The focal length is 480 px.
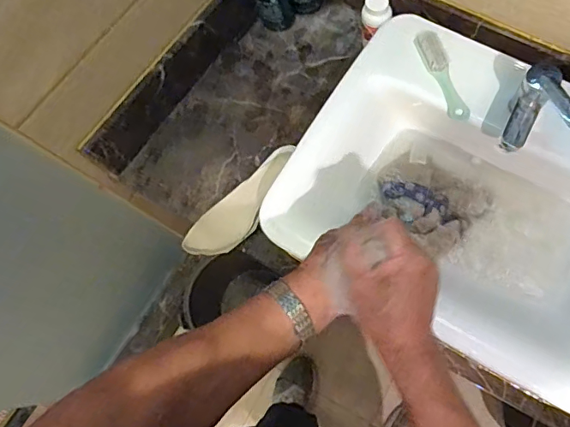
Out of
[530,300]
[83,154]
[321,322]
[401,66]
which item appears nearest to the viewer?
[321,322]

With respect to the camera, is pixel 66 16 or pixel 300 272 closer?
pixel 300 272

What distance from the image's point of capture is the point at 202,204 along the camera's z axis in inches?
32.71

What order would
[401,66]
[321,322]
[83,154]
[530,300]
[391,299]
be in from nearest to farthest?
1. [391,299]
2. [321,322]
3. [530,300]
4. [401,66]
5. [83,154]

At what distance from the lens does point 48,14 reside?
0.634m

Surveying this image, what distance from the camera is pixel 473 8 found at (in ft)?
2.413

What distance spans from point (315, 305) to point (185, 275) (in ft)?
3.010

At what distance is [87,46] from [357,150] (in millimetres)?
403

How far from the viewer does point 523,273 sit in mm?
672

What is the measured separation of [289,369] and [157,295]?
0.392 metres

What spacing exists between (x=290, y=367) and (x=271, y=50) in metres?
0.816

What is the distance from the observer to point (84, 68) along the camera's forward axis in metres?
0.706

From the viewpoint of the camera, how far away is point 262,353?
46.2 centimetres

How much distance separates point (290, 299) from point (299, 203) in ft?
0.754

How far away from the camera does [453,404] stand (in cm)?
40.1

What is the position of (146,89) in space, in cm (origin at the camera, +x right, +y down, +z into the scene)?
(-21.5, -20.2, 80.5)

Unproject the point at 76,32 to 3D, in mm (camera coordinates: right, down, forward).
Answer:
(-266, -240, 670)

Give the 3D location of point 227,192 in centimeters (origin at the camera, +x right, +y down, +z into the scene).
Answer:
(-8.7, -3.8, 81.2)

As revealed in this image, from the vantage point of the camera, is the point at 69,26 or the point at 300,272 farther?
the point at 69,26

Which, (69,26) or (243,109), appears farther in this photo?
(243,109)

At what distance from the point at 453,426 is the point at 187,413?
0.721 ft

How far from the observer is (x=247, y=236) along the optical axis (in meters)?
0.775

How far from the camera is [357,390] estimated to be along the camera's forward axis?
4.422 ft
